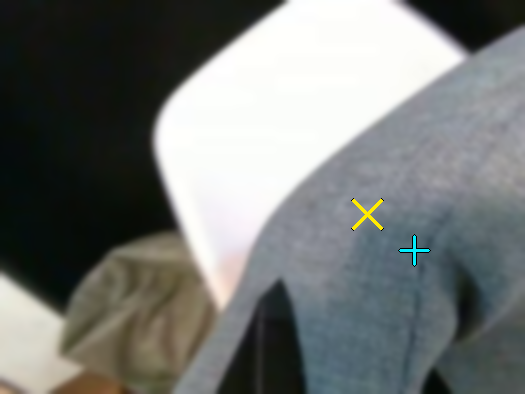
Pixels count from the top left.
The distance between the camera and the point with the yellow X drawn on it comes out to 0.080 metres.
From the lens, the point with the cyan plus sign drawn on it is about 0.074 metres away.
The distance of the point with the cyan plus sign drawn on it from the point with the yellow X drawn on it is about 0.010 metres.
